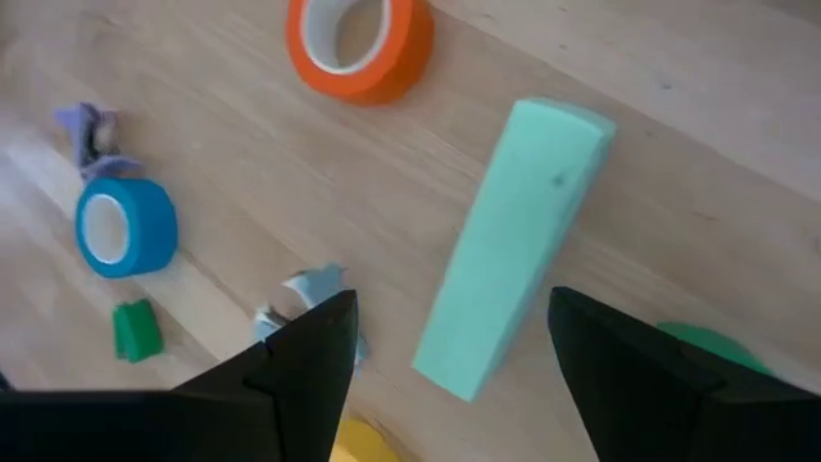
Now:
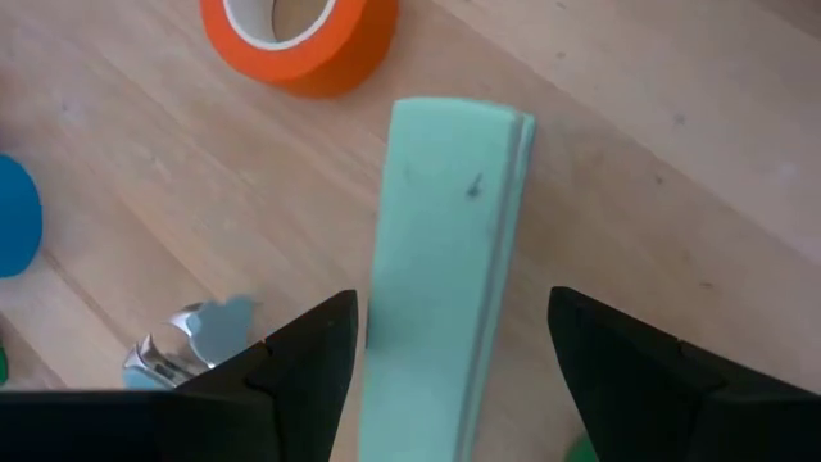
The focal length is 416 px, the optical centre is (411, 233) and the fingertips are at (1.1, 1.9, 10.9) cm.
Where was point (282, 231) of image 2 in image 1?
[359, 211]
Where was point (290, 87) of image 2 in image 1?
[356, 100]
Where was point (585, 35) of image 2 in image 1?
[583, 29]
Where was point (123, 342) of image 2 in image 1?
[246, 311]
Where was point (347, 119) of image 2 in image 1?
[402, 119]
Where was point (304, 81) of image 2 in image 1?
[366, 93]
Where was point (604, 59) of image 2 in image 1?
[600, 46]
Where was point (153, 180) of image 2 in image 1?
[259, 185]
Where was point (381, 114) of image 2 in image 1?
[428, 112]
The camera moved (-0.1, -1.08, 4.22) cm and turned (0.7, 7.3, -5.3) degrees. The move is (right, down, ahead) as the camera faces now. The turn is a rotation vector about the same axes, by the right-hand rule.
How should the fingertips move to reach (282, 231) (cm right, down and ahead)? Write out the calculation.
In image 1: (359, 211)
Lens distortion: small
With the camera's turn undone = (359, 211) rotated by (-0.7, -7.3, 5.3) degrees = (306, 208)
Parallax in x = 306 − 282 = 24 px
Pixels from centre = 306 − 411 = -105 px
Depth = (focal length × move right − pixels from centre × move ahead) ÷ parallax = (416 × (-0.1) − (-105) × 4.22) ÷ 24 = (-41.6 − (-443.1)) ÷ 24 = 401.5 ÷ 24 = 16.7 cm
Right of the camera = (x − centre x) × depth ÷ focal length = (282 − 411) × 16.7 ÷ 416 = -5.2 cm
Down from the camera = (y − centre y) × depth ÷ focal length = (231 − 233) × 16.7 ÷ 416 = -0.1 cm
From the fingertips = (right, down, depth) − fingertips = (-5.2, -0.1, 16.7) − (1.1, 1.9, 10.9) = (-6.3, -2.0, 5.8) cm
Is that point where the fingertips would close? no
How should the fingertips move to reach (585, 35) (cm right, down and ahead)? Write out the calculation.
In image 1: (583, 29)
Lens distortion: small
With the camera's turn undone = (583, 29) rotated by (-0.7, -7.3, 5.3) degrees = (540, 58)
Parallax in x = 540 − 585 = -45 px
Pixels from centre = 540 − 411 = 129 px
Depth = (focal length × move right − pixels from centre × move ahead) ÷ parallax = (416 × (-0.1) − 129 × 4.22) ÷ (-45) = (-41.6 − 544.38) ÷ (-45) = -585.98 ÷ (-45) = 13.0 cm
Right of the camera = (x − centre x) × depth ÷ focal length = (585 − 411) × 13.0 ÷ 416 = 5.4 cm
Down from the camera = (y − centre y) × depth ÷ focal length = (35 − 233) × 13.0 ÷ 416 = -6.2 cm
From the fingertips = (right, down, depth) − fingertips = (5.4, -6.2, 13.0) − (1.1, 1.9, 10.9) = (4.3, -8.1, 2.1) cm
Is that point where the fingertips would close? no
